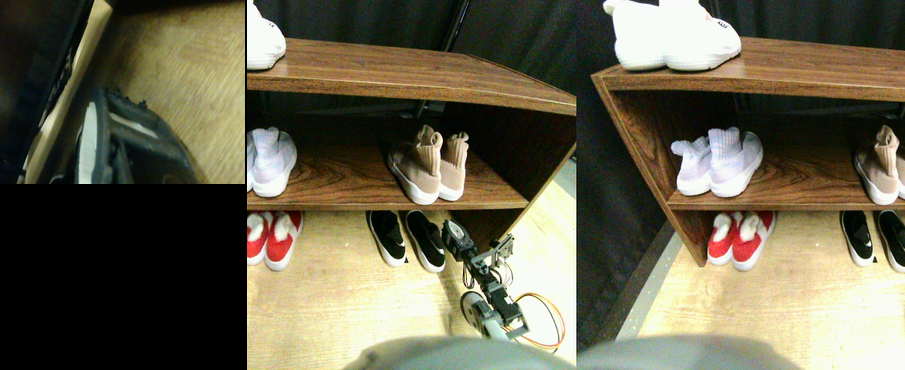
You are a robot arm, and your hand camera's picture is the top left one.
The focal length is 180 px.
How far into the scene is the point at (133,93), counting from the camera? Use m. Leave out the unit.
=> 0.146
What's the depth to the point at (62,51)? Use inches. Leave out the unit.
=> 17.6
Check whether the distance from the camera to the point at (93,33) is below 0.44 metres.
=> yes
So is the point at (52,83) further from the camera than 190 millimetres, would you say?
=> yes
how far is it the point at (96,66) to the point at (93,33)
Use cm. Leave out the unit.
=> 11.0
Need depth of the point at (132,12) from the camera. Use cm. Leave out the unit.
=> 19.8
